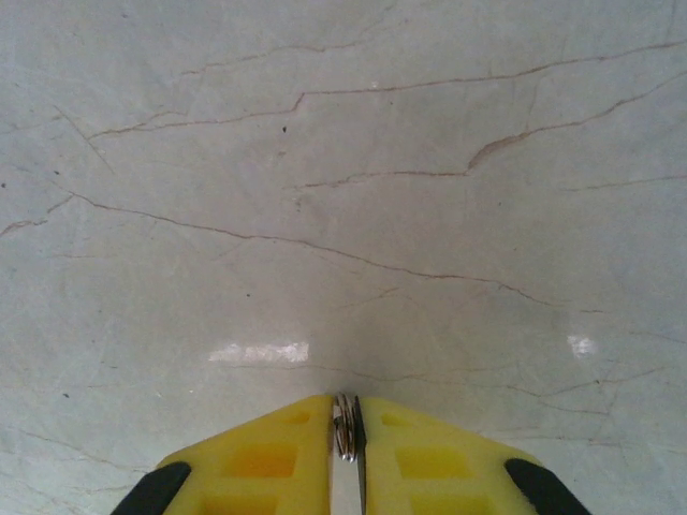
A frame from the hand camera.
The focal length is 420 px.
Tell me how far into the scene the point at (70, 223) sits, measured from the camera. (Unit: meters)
0.103 meters

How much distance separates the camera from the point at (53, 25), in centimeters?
8.8 centimeters

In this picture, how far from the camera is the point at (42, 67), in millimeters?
91 millimeters

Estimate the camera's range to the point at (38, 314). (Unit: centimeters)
11.6 centimeters

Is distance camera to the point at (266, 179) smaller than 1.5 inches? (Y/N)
N

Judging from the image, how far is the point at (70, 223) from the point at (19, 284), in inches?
1.1 inches

